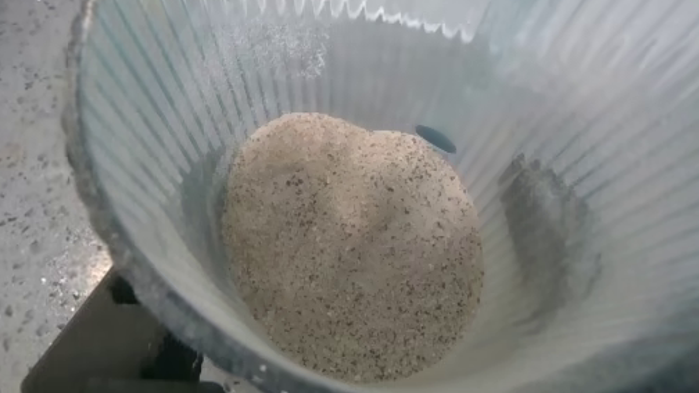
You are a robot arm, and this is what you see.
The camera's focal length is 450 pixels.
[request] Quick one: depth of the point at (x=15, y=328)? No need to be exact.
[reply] approximately 16 centimetres
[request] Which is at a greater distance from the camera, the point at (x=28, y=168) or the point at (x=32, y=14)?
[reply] the point at (x=32, y=14)
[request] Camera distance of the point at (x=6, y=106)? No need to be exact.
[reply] approximately 20 centimetres
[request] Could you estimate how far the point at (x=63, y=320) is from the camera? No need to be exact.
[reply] approximately 17 centimetres
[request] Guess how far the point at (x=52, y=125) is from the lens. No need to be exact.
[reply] approximately 20 centimetres
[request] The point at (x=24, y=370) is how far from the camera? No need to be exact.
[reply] approximately 16 centimetres
